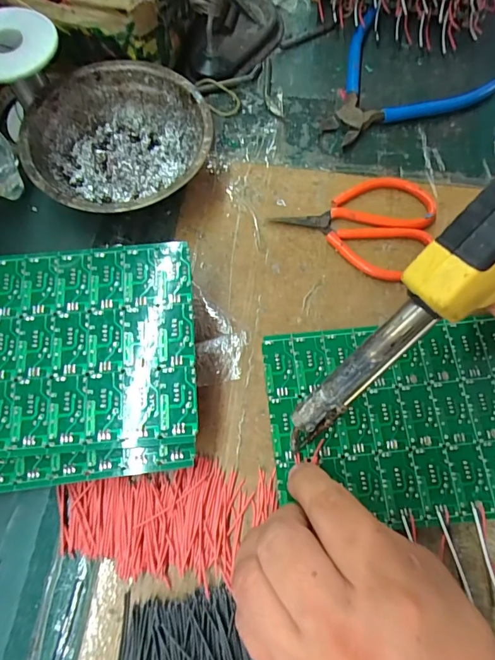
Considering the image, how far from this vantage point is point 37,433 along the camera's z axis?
0.695 feet

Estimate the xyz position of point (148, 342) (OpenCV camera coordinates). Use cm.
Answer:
(-5.5, 0.7, 22.5)

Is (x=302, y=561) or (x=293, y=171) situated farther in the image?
(x=293, y=171)

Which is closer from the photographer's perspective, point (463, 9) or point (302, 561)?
point (302, 561)

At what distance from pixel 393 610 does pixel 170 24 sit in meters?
0.387

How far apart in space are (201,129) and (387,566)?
11.15 inches

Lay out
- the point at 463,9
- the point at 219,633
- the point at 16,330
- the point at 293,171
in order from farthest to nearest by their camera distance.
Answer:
the point at 463,9, the point at 293,171, the point at 16,330, the point at 219,633

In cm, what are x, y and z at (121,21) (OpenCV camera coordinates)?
(-8.9, -21.9, 28.9)

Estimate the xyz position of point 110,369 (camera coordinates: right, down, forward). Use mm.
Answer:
(-74, 21, 221)

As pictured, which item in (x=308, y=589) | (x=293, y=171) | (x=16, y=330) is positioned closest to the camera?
(x=308, y=589)

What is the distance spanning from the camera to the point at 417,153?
32.2 cm

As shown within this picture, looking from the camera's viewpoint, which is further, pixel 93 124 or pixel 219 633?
pixel 93 124

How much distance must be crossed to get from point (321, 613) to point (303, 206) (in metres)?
0.249

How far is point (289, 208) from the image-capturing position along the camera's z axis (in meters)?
0.301

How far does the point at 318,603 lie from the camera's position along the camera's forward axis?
14.8cm

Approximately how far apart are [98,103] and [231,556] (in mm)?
331

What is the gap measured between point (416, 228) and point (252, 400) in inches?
6.65

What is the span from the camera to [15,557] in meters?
0.229

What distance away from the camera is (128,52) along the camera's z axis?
1.004ft

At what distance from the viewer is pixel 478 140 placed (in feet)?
1.063

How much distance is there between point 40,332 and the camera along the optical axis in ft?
0.747

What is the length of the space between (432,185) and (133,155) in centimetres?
22.4

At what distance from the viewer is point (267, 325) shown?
0.890 feet
